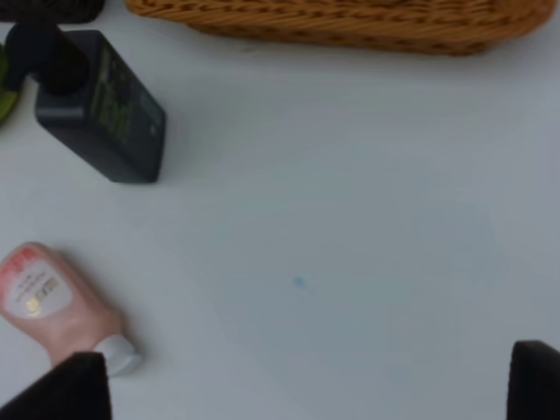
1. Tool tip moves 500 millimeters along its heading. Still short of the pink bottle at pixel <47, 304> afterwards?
no
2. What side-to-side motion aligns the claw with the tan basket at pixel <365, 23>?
right: 46 millimeters
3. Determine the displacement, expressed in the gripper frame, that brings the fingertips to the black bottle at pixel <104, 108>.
left: 117 millimeters, up: 9 millimeters, forward: 256 millimeters
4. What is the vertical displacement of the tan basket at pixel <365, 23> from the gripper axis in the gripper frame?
up: 56 millimeters
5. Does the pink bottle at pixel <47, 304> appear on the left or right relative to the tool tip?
left
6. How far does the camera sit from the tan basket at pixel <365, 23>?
375 millimeters
